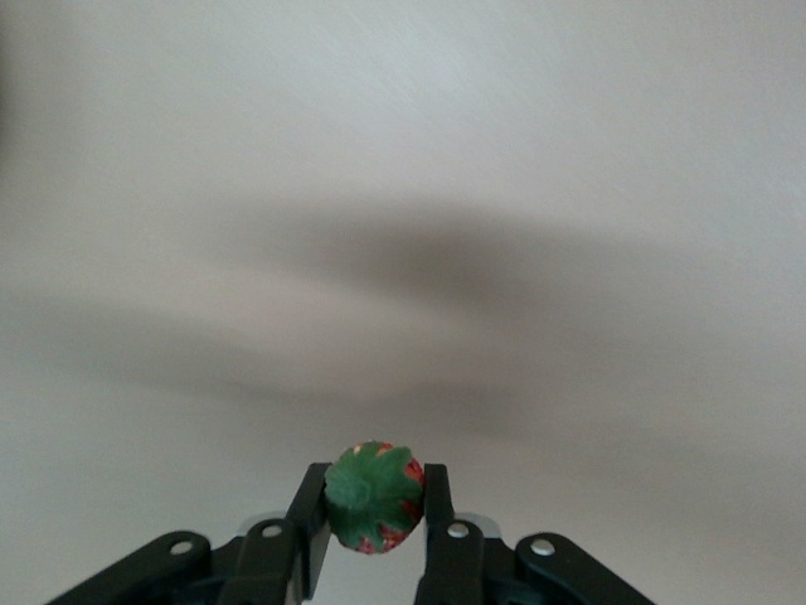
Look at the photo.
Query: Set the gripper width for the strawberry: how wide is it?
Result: about 2.7 cm
